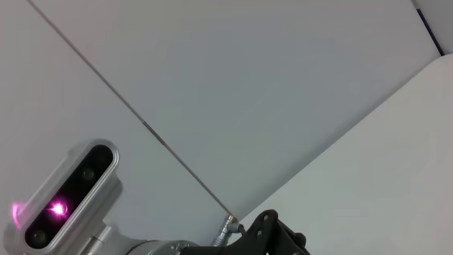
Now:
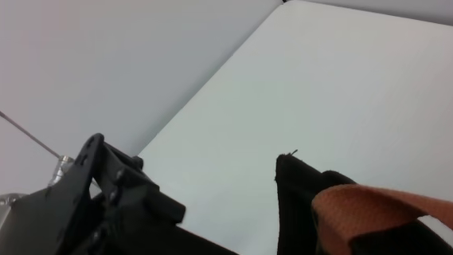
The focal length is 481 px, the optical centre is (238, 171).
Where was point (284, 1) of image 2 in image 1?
[442, 54]
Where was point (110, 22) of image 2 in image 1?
[266, 69]
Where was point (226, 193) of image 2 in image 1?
[363, 242]
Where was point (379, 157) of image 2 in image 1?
out of view
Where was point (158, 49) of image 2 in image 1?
[308, 95]
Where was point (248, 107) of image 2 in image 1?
[394, 158]
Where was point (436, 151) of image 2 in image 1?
out of view
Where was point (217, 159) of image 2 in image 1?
[356, 207]
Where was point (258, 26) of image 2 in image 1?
[411, 78]
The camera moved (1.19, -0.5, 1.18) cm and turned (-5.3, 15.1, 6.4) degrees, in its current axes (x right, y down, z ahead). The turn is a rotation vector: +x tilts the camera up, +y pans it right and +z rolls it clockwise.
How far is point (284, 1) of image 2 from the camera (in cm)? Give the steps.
Match in image 1: (442, 54)
Lens distortion: small
With the camera's turn undone = (442, 54) rotated by (5.3, -15.1, -6.4) degrees = (293, 1)
Disparity in x = 293 − 284 = 9 px, too small to triangulate
Depth by eye ≈ 76.8 cm
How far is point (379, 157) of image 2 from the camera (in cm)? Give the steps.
Match in image 1: out of view, so can't triangulate
Depth by eye ≈ 45.5 cm
